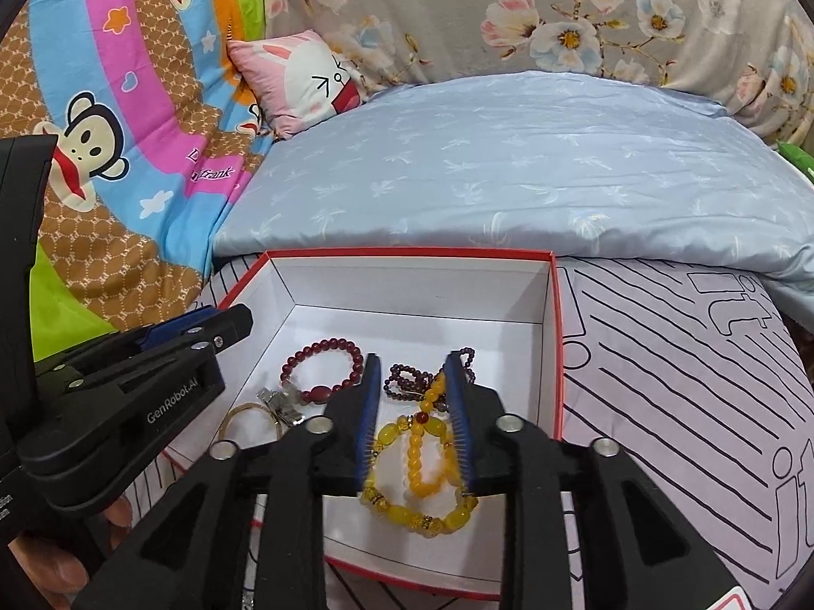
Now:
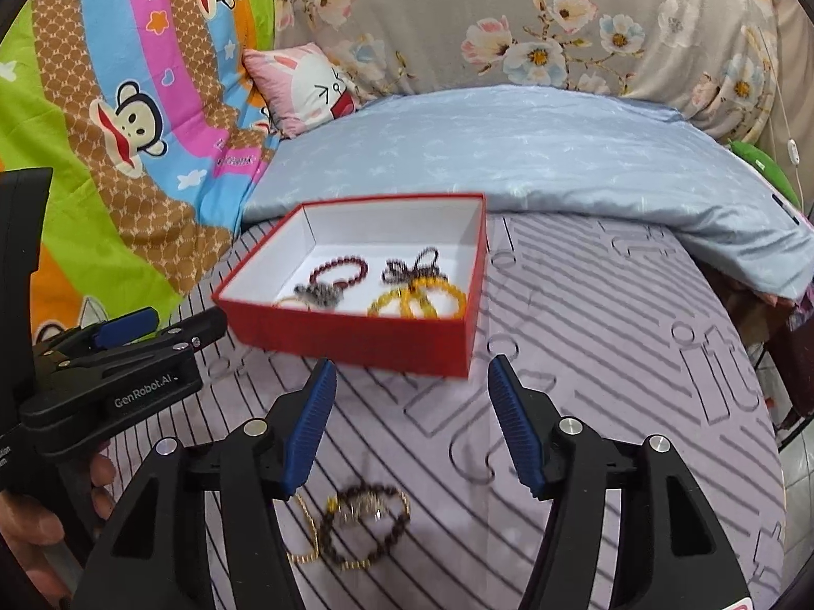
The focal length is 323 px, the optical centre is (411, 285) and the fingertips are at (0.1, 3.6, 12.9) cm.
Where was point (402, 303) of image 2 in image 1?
[412, 446]
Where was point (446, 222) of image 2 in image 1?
[489, 289]
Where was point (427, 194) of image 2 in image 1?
[460, 247]
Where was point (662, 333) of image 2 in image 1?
[763, 470]
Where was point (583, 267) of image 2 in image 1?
[681, 364]
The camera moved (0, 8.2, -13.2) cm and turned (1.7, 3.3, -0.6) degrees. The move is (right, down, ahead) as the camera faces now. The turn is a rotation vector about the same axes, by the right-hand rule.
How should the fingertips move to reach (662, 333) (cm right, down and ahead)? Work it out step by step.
In image 1: (763, 470)
Lens distortion: too large to triangulate
Depth by eye ≈ 21.9 cm
Right of the camera ≈ 22.2 cm
Down from the camera ≈ 4.3 cm
Offset = (right, down, depth) - fingertips = (22.2, 4.3, 21.9) - (0.1, 3.6, 12.9) = (22.1, 0.7, 9.0) cm
Is that point where the fingertips would close? no
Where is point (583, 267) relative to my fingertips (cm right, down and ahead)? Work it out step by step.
In image 1: (681, 364)
Lens distortion: too large to triangulate
Depth by eye ≈ 30.3 cm
Right of the camera ≈ 18.0 cm
Down from the camera ≈ -1.9 cm
Offset = (right, down, depth) - fingertips = (18.0, -1.9, 30.3) - (0.1, 3.6, 12.9) = (17.9, -5.5, 17.4) cm
Is that point where the fingertips would close? no
